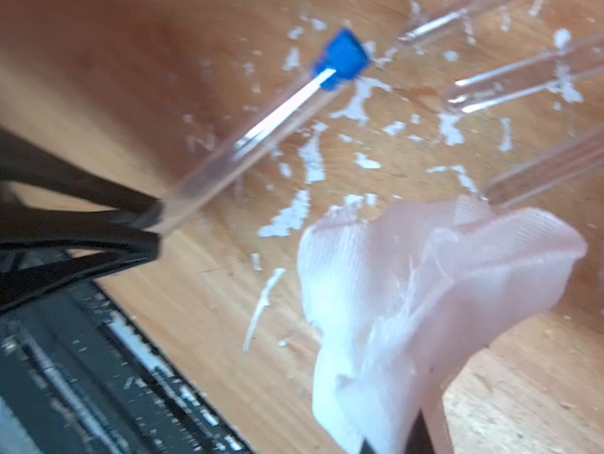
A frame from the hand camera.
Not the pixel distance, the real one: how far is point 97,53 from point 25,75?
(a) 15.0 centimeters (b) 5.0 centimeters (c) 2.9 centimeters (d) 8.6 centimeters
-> (d) 8.6 centimeters
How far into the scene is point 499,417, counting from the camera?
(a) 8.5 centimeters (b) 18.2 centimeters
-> (b) 18.2 centimeters
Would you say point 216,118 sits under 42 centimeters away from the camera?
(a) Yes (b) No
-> (a) Yes
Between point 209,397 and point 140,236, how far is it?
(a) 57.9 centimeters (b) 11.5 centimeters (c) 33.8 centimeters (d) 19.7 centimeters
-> (b) 11.5 centimeters
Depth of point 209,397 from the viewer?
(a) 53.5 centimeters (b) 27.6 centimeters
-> (b) 27.6 centimeters
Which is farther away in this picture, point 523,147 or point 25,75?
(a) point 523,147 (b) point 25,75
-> (b) point 25,75
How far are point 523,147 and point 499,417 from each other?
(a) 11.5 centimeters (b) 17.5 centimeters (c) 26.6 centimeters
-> (a) 11.5 centimeters
